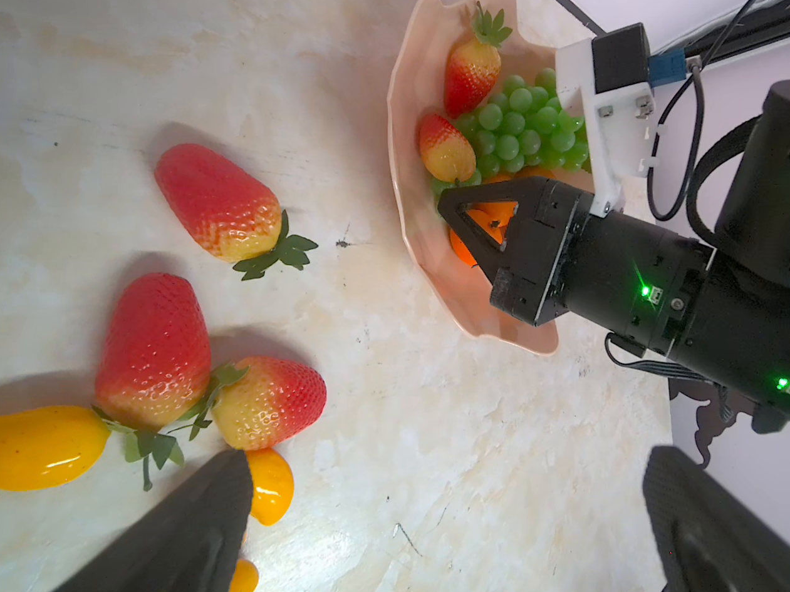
Does the left half of the photo contain less or more of the small strawberry at (272,403) than the right half?
(1) less
(2) more
2
Which of the image's two halves, left or right, should you print if you want the small strawberry at (272,403) in the print?
(1) left
(2) right
1
